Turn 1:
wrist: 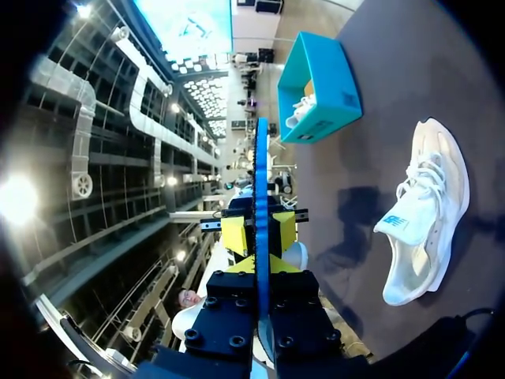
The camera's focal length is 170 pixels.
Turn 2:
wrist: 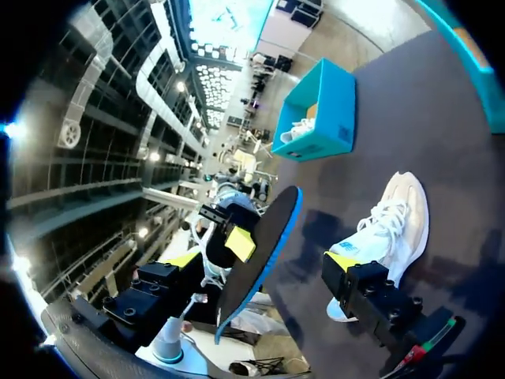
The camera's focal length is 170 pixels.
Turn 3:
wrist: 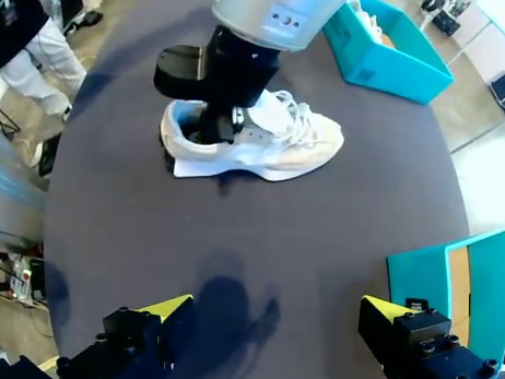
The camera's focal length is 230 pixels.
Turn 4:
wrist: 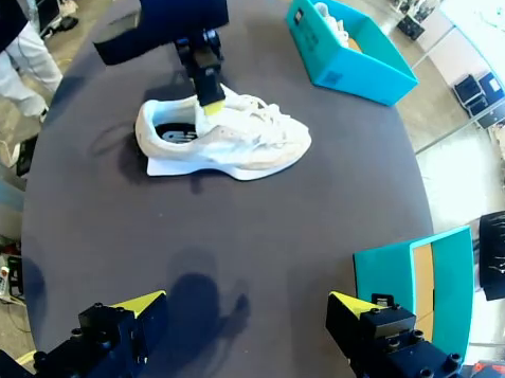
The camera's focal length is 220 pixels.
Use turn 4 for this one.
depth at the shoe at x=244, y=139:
1 ft
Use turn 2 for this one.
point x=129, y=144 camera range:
13 ft
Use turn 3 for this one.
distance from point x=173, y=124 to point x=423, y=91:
2 ft
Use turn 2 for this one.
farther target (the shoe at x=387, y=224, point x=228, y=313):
The shoe at x=387, y=224
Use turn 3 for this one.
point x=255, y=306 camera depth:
1 ft
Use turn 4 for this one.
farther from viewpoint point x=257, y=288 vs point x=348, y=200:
Point x=348, y=200
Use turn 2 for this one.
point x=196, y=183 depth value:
21 ft
